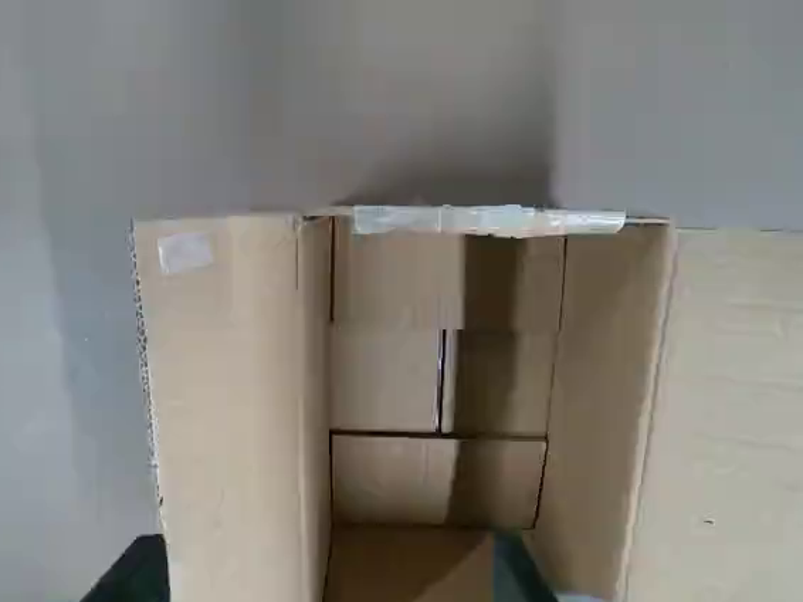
Operator: The box at (434, 426), relative to the gripper: left side or right side?
Robot: right
Operator: Approach-axis distance from fingertips to the box at (434, 426), please. In cm, please.
Robot: 37.8
